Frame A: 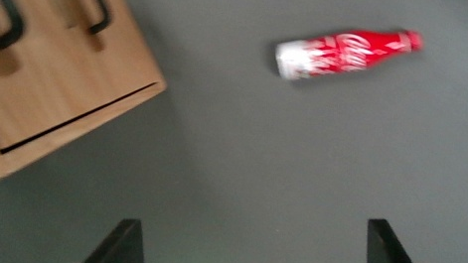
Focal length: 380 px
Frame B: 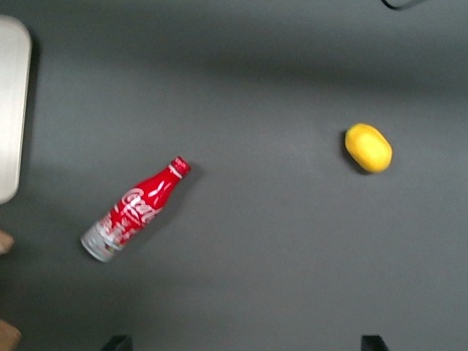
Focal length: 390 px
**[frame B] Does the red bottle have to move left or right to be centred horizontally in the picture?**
right

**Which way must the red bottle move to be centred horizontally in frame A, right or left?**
left

